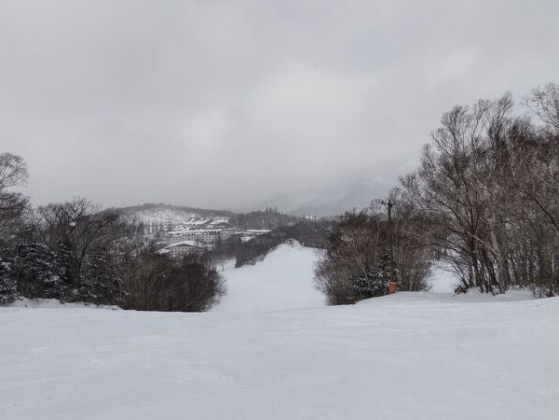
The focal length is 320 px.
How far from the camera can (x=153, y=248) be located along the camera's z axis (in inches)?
1743

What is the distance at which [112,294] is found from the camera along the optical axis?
1462 inches

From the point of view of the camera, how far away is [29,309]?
10.6 m

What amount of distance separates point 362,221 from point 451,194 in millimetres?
17791

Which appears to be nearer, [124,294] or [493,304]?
[493,304]

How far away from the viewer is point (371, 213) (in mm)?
40392

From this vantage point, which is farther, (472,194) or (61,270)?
(61,270)

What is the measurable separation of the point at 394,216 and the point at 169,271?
28.8 metres

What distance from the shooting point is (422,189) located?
2153 cm

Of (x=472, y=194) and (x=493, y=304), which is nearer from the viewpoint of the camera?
(x=493, y=304)

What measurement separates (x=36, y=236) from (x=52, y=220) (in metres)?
3.04

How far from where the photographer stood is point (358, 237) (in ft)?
111

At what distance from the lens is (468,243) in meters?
19.3

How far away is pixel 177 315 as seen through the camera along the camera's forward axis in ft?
35.5

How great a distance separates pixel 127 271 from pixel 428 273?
106 ft

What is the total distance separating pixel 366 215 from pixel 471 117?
2255 centimetres

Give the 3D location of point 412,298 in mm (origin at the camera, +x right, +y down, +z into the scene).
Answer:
(6992, 4624, 16903)

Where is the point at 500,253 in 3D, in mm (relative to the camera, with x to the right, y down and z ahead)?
(11825, 2310, 17123)

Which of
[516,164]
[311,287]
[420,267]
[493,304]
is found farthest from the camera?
[311,287]

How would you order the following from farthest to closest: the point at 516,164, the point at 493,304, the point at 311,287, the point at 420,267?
the point at 311,287, the point at 420,267, the point at 516,164, the point at 493,304

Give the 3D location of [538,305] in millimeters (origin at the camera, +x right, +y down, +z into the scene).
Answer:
(7208, 2658, 8924)

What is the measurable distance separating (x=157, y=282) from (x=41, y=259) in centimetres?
1234

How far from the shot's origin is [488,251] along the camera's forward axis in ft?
59.9
